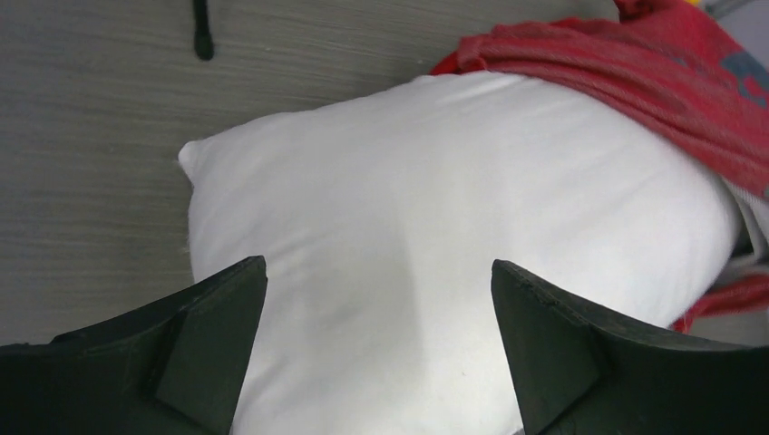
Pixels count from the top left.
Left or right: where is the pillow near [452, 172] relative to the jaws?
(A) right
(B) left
A

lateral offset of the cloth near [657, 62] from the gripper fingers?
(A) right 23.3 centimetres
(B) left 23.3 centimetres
A

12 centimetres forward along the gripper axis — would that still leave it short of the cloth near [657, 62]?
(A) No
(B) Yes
B

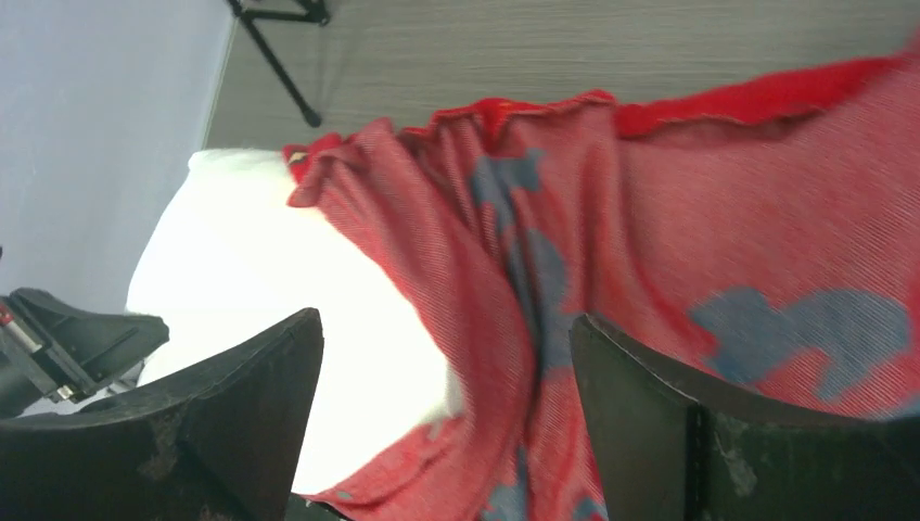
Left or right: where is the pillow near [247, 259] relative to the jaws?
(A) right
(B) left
B

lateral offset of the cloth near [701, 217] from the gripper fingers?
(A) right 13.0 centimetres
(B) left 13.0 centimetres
A

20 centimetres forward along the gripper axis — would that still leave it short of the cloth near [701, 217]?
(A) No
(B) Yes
A

